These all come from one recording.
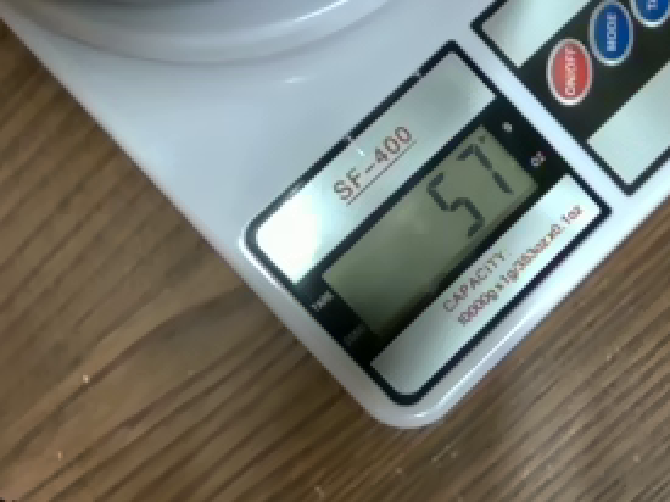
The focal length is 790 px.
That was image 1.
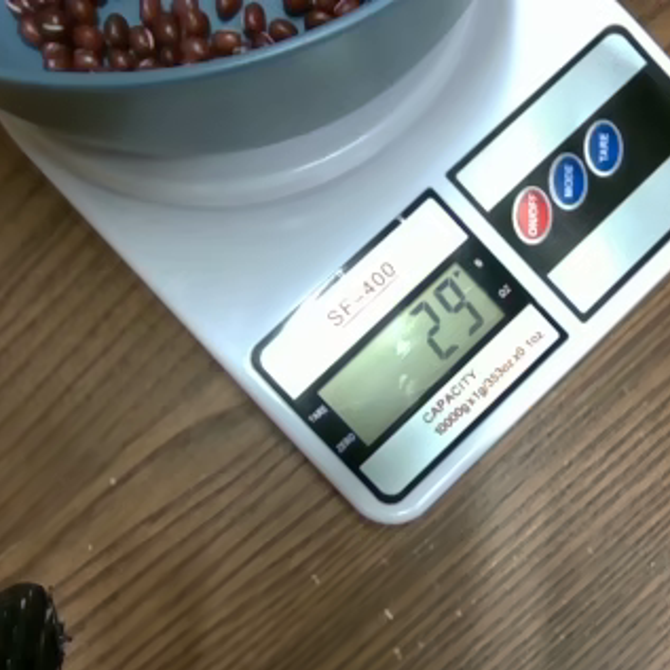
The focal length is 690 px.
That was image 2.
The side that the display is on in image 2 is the right.
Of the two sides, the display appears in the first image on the right.
